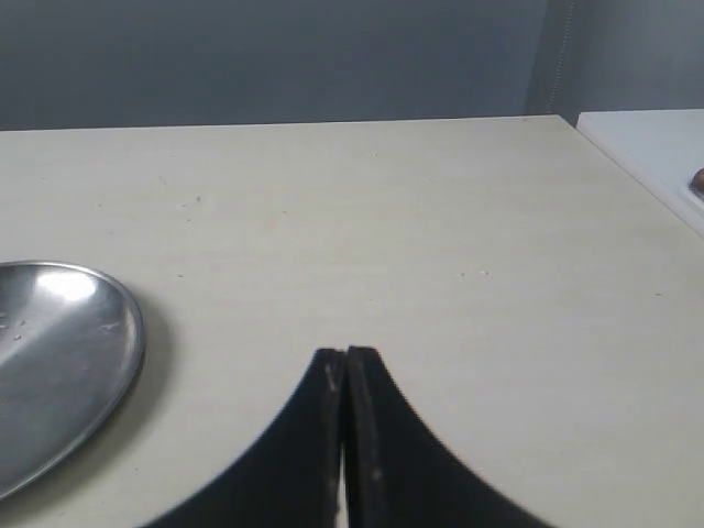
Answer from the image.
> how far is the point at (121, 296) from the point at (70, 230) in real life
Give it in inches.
5.3in
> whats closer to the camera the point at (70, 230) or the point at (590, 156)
the point at (70, 230)
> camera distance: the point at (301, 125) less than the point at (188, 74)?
yes
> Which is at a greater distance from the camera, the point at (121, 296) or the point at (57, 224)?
the point at (57, 224)
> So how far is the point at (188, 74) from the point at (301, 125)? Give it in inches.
11.1in
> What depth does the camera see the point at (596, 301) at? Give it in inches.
16.0in
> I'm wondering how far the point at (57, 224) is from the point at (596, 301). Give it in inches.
17.5in
